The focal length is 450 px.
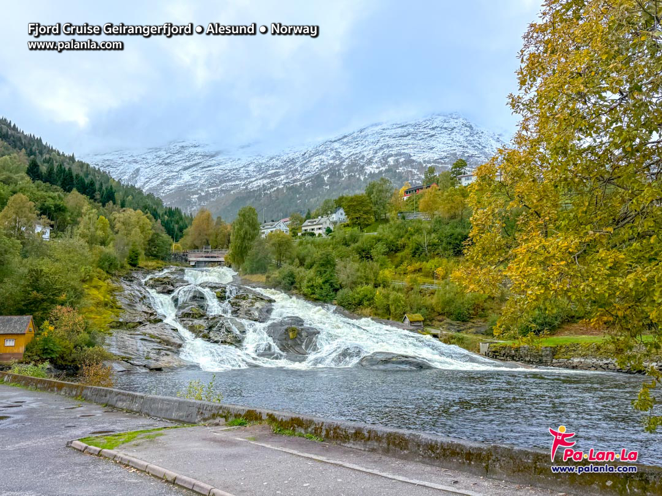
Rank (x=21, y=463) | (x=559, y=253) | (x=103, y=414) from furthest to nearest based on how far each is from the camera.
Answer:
(x=103, y=414), (x=21, y=463), (x=559, y=253)

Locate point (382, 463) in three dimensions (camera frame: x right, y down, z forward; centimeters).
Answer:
(83, 347, 732)

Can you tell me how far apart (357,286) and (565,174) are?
56.2m

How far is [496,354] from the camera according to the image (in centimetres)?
4181

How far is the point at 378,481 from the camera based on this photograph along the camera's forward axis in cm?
623

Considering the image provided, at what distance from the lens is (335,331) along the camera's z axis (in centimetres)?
4344

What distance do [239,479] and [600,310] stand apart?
5889mm

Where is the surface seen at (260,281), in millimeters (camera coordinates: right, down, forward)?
(-11208, 5386, 71875)

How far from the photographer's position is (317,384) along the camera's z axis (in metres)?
26.1

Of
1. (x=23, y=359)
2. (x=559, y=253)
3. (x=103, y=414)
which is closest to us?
(x=559, y=253)

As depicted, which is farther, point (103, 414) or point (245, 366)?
point (245, 366)

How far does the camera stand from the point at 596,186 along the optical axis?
270 inches

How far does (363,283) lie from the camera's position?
63656 millimetres

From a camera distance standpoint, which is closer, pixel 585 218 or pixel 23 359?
pixel 585 218

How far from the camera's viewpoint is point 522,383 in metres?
26.3

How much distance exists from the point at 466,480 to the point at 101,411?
36.8ft

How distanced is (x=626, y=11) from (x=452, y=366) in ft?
105

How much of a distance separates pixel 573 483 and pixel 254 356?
34.1 m

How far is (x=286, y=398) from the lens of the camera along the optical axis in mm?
21656

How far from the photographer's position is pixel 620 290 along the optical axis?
562 cm

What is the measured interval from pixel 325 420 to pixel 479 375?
23650mm

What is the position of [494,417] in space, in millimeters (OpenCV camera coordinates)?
(6207, 6439, 17188)

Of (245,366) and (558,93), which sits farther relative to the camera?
(245,366)
